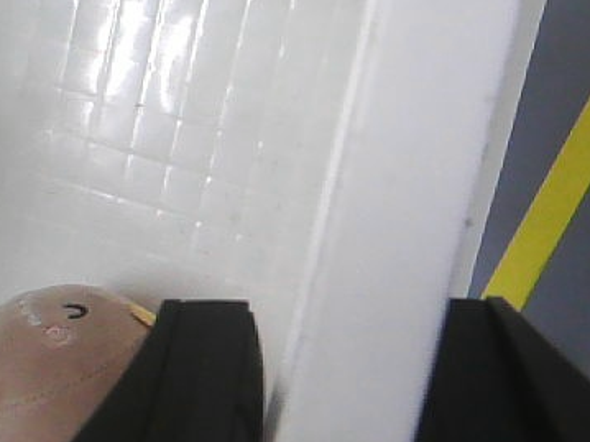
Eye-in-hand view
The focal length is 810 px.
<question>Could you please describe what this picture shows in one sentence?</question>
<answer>A close-up view shows a shiny white surface with a grid pattern and a raised white edge, a rounded pinkish-brown object, two dark gripper fingers, and a yellow stripe on a grey surface beyond.</answer>
<question>At what distance from the camera does point x=281, y=147 appear, in mm? Number only.</question>
<answer>317</answer>
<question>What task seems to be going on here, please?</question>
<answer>Possibly gripping or moving a white container</answer>
<question>Going by depth from the camera, is the pinkish-brown fruit at x=35, y=390 the nearer one relative to point x=9, y=181?</question>
<answer>Yes.</answer>
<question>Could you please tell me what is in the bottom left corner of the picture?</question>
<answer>It is a rounded, pinkish-brown object with a small dark curved mark, and it looks somewhat like a fruit.</answer>
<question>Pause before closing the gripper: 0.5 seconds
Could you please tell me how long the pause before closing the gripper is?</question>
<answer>The pause before closing the gripper is 0.5 seconds.</answer>
